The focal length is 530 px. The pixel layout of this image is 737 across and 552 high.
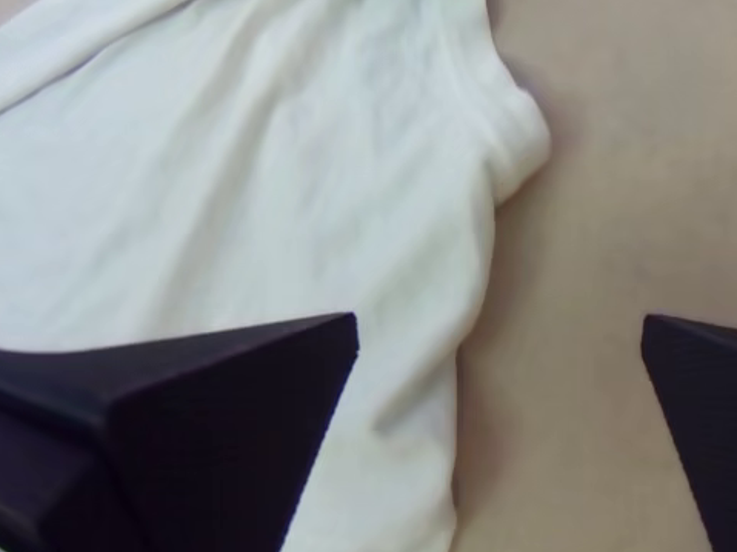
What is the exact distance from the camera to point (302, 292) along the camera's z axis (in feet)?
0.667

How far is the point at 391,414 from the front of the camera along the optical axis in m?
0.176

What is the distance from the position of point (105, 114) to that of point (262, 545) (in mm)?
267

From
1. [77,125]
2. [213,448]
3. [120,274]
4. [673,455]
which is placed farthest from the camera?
[77,125]

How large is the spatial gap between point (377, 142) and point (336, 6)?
7.8 centimetres

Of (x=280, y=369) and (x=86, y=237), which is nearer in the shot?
(x=280, y=369)

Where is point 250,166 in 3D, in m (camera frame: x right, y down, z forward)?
(-0.053, -0.045, 0.223)

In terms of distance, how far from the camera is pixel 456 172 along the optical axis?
184 mm

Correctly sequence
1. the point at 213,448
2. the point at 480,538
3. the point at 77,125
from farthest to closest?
the point at 77,125, the point at 480,538, the point at 213,448

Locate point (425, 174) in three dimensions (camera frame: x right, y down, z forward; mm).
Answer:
(21, -37, 190)

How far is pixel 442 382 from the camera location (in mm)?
174

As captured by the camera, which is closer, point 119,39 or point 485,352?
point 485,352

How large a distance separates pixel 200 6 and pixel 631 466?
11.82 inches

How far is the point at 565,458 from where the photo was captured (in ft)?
0.521

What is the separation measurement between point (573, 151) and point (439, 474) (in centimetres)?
12.2

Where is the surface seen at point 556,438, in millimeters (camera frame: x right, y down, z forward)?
(58, 55, 161)

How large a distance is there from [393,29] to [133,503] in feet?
0.676

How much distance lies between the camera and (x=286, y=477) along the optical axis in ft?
0.297

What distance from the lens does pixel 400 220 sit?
0.626 ft

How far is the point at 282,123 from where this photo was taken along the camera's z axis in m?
0.221

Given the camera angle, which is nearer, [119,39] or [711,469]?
[711,469]

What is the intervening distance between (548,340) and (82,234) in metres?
0.240

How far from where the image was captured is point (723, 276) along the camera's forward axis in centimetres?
14.6
